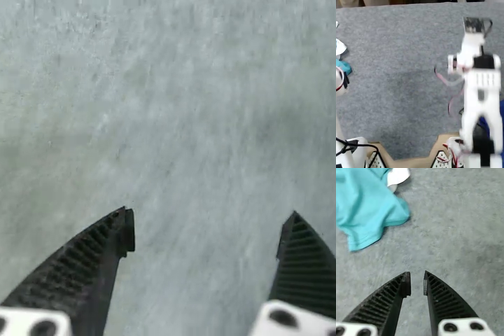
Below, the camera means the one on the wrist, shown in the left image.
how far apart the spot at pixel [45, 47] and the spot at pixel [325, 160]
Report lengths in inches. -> It comes to 9.5in.
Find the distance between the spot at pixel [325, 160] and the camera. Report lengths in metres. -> 0.250m, roughly.
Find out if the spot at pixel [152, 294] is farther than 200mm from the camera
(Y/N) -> Y
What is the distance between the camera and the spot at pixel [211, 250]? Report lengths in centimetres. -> Maybe 25.8cm.
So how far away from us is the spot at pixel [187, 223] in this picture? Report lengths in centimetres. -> 25.8cm, roughly.
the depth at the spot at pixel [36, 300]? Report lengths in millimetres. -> Maybe 81mm.
